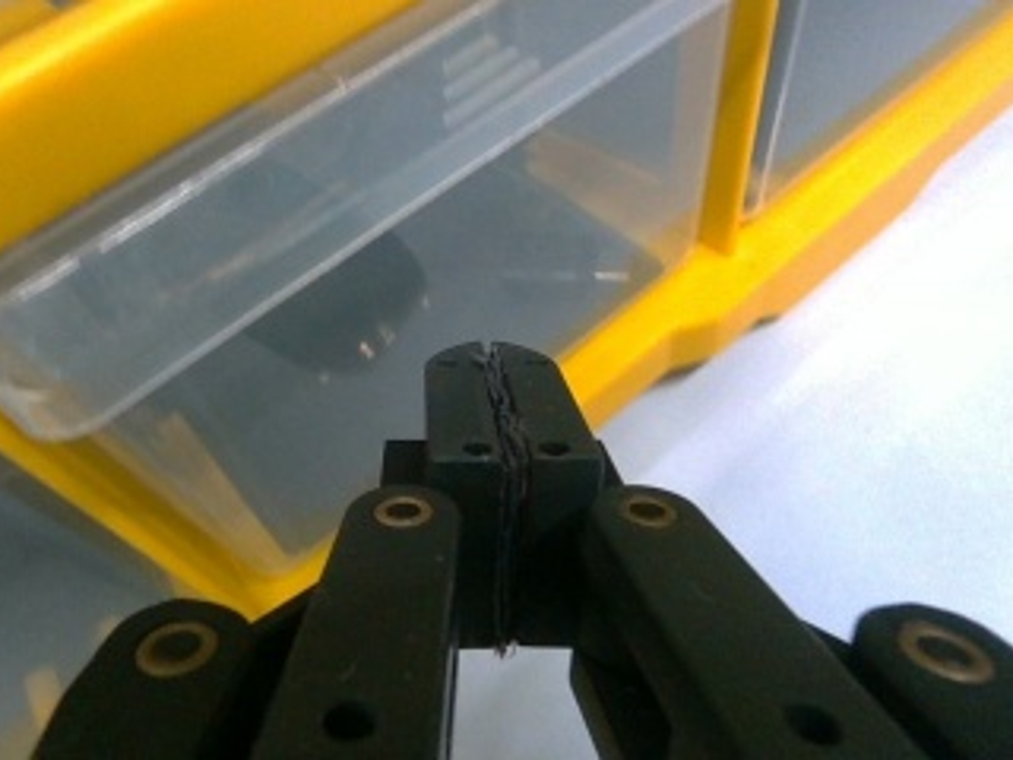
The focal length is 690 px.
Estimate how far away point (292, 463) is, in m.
0.102
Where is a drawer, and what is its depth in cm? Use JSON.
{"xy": [441, 245], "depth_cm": 9.4}
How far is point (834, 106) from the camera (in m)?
0.136
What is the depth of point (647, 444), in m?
0.150
